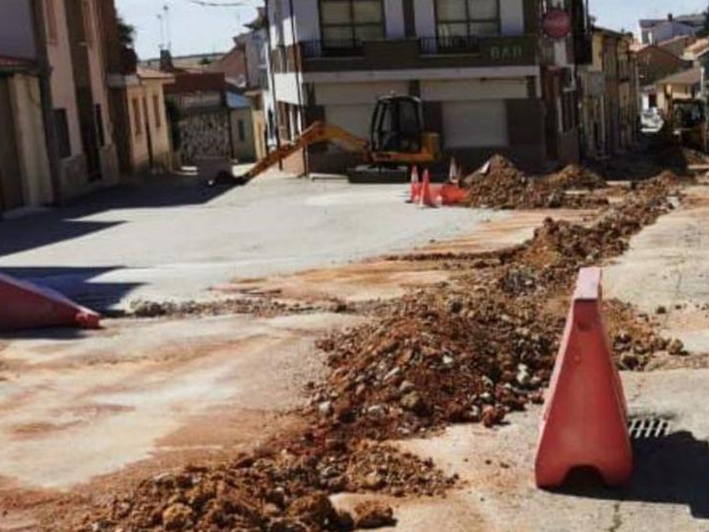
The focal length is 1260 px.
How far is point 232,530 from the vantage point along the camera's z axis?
587cm

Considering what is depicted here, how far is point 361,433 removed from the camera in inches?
311

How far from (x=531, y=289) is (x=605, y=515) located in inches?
294

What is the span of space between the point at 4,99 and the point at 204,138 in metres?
35.7

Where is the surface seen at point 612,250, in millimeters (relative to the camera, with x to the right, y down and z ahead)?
(3612, -211, 17454)

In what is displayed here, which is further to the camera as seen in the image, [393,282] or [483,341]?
[393,282]

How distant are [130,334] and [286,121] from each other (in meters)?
35.6

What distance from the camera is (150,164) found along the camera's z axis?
48.8 meters

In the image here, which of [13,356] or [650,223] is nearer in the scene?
[13,356]

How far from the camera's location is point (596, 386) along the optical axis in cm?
663

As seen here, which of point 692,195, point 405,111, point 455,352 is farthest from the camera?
point 405,111

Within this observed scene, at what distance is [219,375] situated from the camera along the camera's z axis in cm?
974

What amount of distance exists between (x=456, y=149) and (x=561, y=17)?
533cm

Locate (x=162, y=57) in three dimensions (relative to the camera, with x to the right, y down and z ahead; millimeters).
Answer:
(-11502, -12488, 76238)

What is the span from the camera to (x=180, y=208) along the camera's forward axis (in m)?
29.2

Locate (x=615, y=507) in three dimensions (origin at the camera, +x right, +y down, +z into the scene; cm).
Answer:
(135, 125, 646)

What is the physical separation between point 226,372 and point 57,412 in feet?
4.96

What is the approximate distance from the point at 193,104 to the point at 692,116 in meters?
26.3

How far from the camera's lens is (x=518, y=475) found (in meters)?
7.03

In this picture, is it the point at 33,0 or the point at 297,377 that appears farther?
the point at 33,0

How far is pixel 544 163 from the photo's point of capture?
3895cm

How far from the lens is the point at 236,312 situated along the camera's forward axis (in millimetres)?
12441

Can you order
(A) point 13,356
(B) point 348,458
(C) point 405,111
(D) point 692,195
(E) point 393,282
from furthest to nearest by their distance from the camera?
1. (C) point 405,111
2. (D) point 692,195
3. (E) point 393,282
4. (A) point 13,356
5. (B) point 348,458
